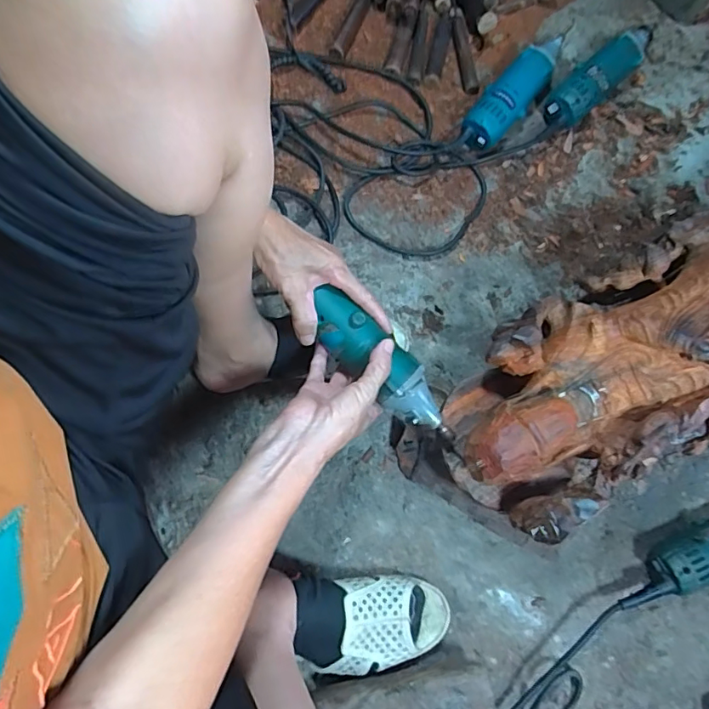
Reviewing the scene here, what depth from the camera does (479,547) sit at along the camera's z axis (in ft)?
1.934

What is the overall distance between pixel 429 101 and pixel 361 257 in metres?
0.247

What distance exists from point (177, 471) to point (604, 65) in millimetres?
747

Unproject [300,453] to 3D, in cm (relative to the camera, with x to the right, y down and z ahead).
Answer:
(-4.2, 7.7, 40.5)

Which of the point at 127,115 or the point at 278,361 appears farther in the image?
the point at 278,361

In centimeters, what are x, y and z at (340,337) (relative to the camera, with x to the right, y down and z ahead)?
(-1.3, -1.6, 48.9)

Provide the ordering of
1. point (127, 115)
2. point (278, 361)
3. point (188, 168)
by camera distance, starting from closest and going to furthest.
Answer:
1. point (127, 115)
2. point (188, 168)
3. point (278, 361)

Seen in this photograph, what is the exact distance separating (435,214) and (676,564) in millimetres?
478

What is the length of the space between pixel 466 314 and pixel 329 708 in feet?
1.471

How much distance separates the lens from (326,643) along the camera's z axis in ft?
1.665

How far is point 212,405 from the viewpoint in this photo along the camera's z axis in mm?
614

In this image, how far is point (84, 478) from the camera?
1.161 ft

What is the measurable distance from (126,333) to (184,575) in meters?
0.159

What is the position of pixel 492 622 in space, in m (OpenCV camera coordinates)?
(0.152, 0.295, 0.571)

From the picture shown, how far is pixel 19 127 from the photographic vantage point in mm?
220

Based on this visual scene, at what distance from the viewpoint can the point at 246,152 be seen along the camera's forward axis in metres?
0.273

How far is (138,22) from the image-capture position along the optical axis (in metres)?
0.199

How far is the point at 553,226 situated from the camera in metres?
0.682

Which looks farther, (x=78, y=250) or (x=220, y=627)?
(x=220, y=627)

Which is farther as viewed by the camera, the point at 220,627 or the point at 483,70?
the point at 483,70

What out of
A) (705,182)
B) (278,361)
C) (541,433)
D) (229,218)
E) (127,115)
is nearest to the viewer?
(127,115)

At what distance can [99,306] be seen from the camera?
280mm

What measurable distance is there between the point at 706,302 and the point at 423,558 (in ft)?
1.262
